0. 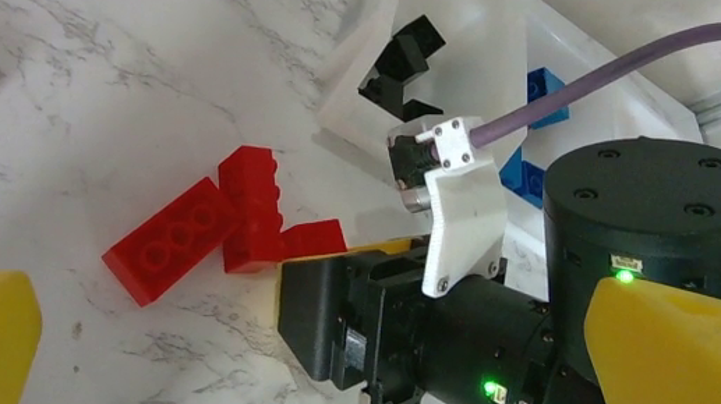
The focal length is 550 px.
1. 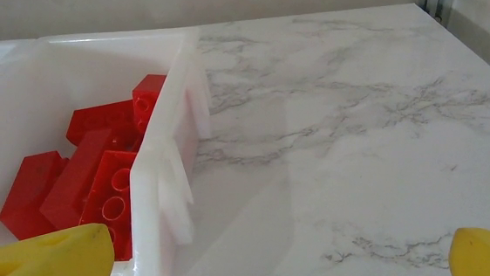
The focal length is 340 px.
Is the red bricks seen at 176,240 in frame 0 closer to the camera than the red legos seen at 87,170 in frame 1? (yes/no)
No.
